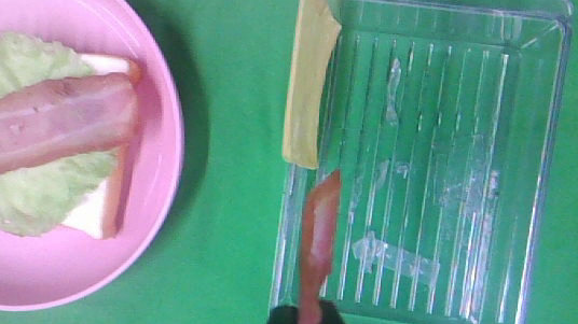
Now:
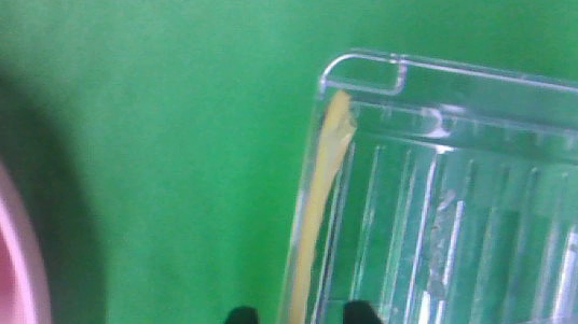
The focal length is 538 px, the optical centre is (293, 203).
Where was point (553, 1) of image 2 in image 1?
out of view
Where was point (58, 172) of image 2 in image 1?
[185, 59]
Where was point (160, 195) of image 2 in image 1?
[237, 70]
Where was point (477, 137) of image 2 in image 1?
[415, 30]
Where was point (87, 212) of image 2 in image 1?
[200, 80]
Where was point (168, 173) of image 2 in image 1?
[242, 57]
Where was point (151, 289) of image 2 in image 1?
[233, 122]
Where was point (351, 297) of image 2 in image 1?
[343, 125]
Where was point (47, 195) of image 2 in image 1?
[180, 71]
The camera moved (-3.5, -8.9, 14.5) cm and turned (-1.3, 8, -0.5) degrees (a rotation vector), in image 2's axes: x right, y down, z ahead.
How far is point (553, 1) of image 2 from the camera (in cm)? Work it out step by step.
Match in image 1: out of view, so can't triangulate
Depth ≈ 18.6 cm
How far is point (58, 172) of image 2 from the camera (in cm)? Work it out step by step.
Match in image 1: (185, 59)
Lens distortion: small
Without the rotation = (185, 59) rotated by (1.3, -8, 0.5) degrees = (104, 39)
Shift in y = 39 - 172 = -133 px
Pixels from centre = 39 - 203 = -164 px
Depth = (focal length × move down - pixels from centre × move ahead) / shift = (538 × (-8.9) - (-164) × 14.5) / (-133) = (-4788.2 - (-2378)) / (-133) = -2410.2 / (-133) = 18.1 cm
